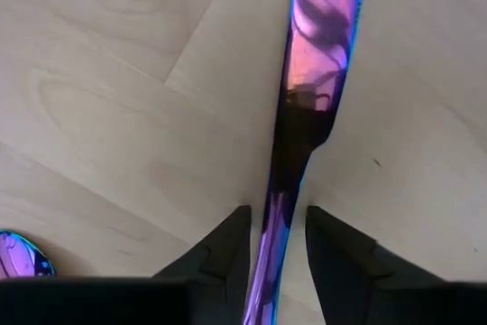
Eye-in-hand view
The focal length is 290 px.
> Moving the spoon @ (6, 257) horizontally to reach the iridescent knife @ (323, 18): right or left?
right
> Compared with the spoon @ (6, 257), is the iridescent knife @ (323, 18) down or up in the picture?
up
